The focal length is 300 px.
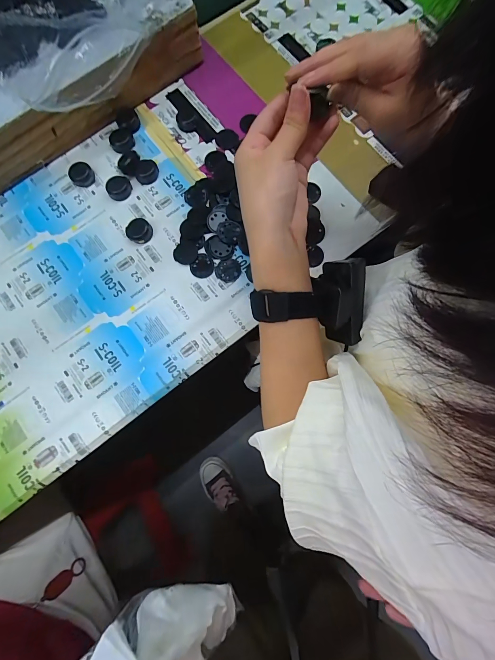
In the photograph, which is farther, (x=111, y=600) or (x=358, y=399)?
(x=111, y=600)

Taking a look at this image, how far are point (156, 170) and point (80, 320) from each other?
0.213 m

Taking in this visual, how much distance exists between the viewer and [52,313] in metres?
0.366

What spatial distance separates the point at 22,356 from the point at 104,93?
1.041 feet

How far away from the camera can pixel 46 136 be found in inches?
14.92

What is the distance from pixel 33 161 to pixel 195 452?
88.7cm

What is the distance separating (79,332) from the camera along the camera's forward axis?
0.360 meters

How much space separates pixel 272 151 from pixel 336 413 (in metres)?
0.191

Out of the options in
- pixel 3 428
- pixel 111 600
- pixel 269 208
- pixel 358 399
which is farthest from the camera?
pixel 111 600

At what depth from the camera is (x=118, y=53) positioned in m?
0.357

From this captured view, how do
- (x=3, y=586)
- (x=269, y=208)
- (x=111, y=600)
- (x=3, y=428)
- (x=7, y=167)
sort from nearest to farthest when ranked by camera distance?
(x=269, y=208), (x=3, y=428), (x=7, y=167), (x=3, y=586), (x=111, y=600)

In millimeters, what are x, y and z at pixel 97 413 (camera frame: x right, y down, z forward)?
(-168, 94, 341)

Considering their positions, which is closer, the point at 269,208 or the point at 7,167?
the point at 269,208

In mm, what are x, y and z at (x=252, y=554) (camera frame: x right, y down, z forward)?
(14, 631, 855)

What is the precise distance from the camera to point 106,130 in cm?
41.5

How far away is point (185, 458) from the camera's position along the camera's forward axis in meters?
1.002

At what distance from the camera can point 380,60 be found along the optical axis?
0.205 m

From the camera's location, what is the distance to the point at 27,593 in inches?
16.92

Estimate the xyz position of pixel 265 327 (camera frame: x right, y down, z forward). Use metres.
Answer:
(0.014, -0.002, 0.240)

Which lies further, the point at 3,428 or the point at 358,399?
the point at 3,428

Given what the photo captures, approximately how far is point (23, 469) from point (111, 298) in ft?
0.682

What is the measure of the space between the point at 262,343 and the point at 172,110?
14.66 inches

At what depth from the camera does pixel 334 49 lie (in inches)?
8.41
